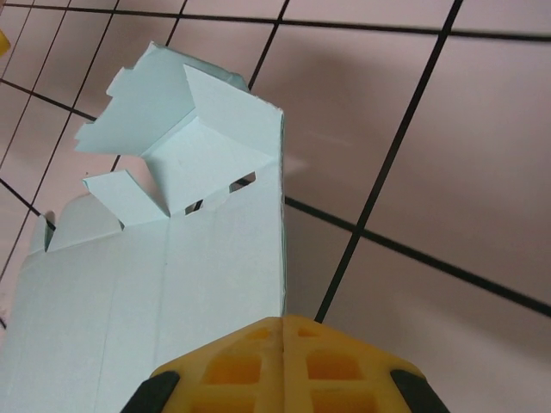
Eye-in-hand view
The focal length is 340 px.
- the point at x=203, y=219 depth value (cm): 19
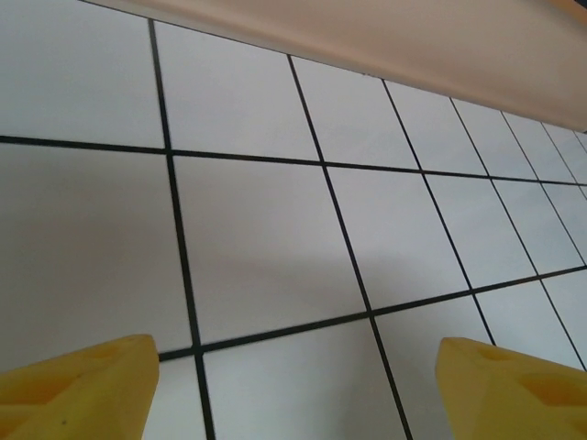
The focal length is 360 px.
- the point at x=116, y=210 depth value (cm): 16
